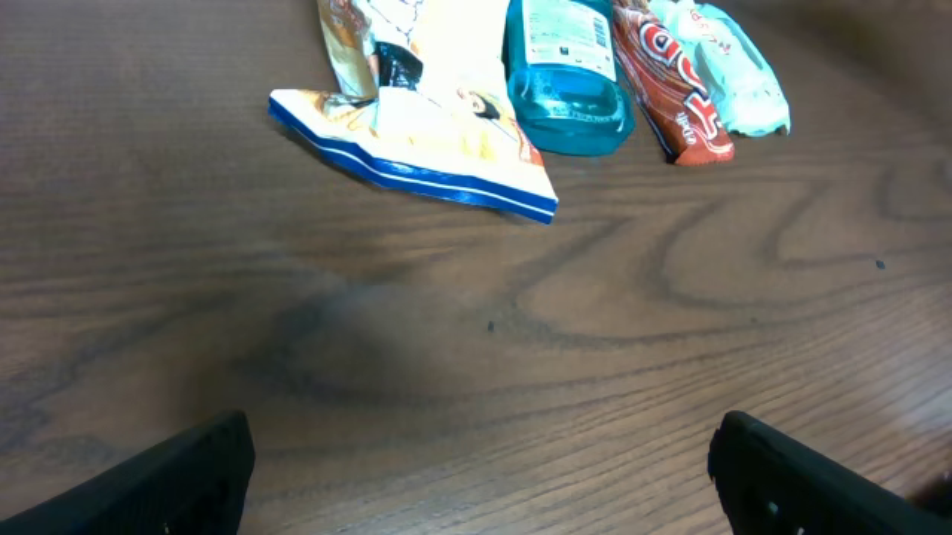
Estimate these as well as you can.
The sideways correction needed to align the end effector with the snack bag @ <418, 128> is 2.5 cm to the left.
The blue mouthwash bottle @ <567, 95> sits 22.4 cm from the gripper's fingertips.
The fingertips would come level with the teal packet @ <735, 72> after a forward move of 29.8 cm.
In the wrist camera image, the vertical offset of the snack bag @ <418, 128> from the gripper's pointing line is 3.6 cm up.
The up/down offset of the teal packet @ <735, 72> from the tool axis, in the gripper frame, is 4.8 cm up.
